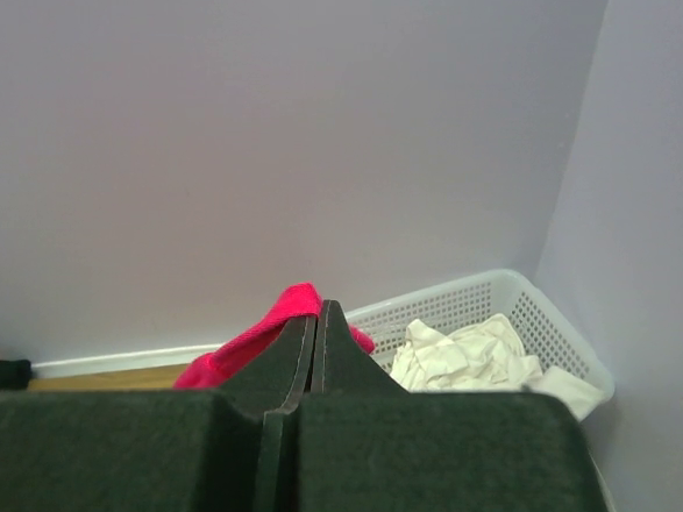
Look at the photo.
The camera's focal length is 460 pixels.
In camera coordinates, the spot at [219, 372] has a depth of 13 cm.
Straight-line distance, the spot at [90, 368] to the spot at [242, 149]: 53 cm.
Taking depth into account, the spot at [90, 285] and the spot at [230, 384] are 75 cm apart.
